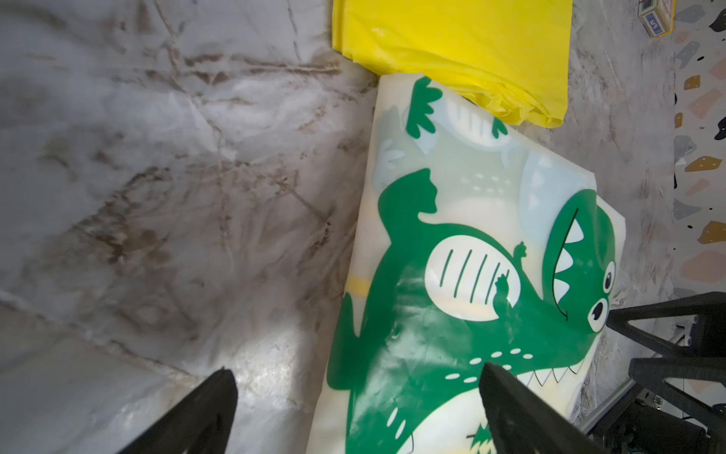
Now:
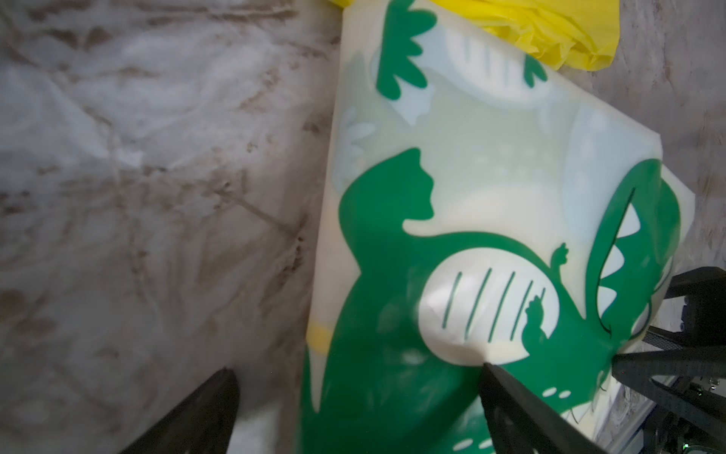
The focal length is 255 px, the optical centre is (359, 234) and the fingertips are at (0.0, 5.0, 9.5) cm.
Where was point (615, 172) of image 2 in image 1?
[560, 196]
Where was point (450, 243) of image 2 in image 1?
[446, 229]
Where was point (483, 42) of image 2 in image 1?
[468, 109]
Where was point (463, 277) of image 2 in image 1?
[453, 253]
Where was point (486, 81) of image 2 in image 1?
[468, 132]
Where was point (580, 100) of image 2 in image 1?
[530, 147]
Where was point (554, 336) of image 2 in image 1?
[516, 307]
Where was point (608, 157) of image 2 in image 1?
[554, 186]
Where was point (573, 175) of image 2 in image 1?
[526, 196]
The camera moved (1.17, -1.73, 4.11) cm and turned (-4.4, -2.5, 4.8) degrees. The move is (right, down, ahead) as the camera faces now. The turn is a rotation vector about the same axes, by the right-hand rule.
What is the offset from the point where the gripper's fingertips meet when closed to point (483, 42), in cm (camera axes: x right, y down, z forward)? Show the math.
Match in image 1: (468, 109)
Lens distortion: small, but non-square pixels can throw off triangulation
Depth ≈ 8.8 cm
Right of the camera ≈ 4.3 cm
Down from the camera ≈ -6.2 cm
Offset = (right, down, depth) - fingertips = (4.3, -6.2, 8.8) - (0.0, 5.0, 9.5) = (4.3, -11.2, -0.7) cm
Between the fingers? no
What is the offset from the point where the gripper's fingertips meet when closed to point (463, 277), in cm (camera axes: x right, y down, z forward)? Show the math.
Match in image 1: (453, 253)
Lens distortion: small
Corrected for the turn = (453, 253) rotated by (4.4, 2.5, -4.8) degrees = (466, 225)
Shift in y = 225 - 277 = -52 px
Pixels from centre = 225 - 234 = -9 px
Depth = (focal length * move down - pixels from centre * move ahead) / shift = (255 * (-1.73) - (-9) * 4.11) / (-52) = (-441.15 - (-36.99)) / (-52) = -404.16 / (-52) = 7.8 cm
Right of the camera = (x - centre x) * depth / focal length = (463 - 359) * 7.8 / 255 = 3.2 cm
Down from the camera = (y - centre y) * depth / focal length = (277 - 234) * 7.8 / 255 = 1.3 cm
Offset = (right, down, depth) - fingertips = (3.2, 1.3, 7.8) - (0.0, 5.0, 9.5) = (3.2, -3.7, -1.7) cm
Between the fingers? no
